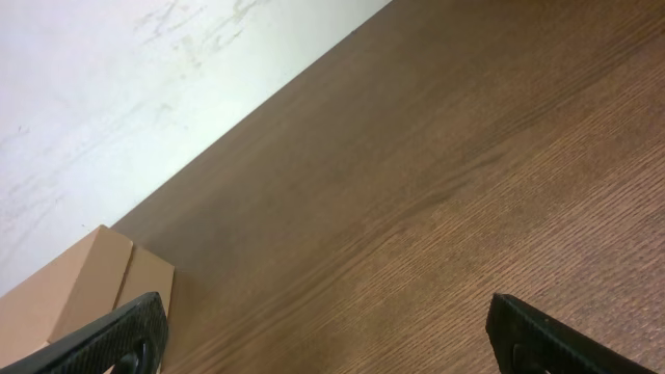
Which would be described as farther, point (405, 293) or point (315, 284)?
point (315, 284)

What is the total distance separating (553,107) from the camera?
0.901ft

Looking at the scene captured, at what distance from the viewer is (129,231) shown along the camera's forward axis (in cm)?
57.0

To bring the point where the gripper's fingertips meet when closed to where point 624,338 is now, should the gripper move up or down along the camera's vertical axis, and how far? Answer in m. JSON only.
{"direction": "down", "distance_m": 0.041}

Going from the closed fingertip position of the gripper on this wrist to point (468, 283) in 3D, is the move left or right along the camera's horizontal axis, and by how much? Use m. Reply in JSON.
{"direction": "right", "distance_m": 0.092}

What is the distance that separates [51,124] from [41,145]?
4.2 cm

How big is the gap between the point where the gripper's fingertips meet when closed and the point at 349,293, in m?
0.180

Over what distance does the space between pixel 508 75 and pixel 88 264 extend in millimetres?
441

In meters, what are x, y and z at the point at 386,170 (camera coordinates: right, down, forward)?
(0.056, -0.015, 0.332)

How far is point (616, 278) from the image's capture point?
0.600 ft

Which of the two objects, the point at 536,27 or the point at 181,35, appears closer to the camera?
the point at 536,27

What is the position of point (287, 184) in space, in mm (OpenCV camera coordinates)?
(-51, -2, 407)

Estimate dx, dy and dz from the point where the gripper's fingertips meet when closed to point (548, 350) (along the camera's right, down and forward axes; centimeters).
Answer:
(4.6, 0.0, -2.5)

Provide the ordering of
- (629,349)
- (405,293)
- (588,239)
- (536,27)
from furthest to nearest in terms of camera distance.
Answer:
(536,27) → (405,293) → (588,239) → (629,349)

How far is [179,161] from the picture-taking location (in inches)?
24.10

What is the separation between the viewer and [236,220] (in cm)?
41.5

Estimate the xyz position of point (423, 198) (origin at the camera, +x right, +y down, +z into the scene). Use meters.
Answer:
(0.080, 0.011, 0.287)

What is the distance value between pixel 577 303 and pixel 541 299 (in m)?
0.017

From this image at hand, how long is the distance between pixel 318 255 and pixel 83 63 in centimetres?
45.8

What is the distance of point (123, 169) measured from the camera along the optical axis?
1.916 feet

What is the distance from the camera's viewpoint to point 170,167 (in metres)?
0.614

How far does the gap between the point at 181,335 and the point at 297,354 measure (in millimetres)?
151

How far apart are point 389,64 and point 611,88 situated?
0.848 feet

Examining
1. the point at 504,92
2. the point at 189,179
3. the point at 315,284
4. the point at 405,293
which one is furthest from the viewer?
the point at 189,179

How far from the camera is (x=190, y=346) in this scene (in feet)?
1.052

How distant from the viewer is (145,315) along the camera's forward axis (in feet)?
0.277

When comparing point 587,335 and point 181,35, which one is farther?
point 181,35
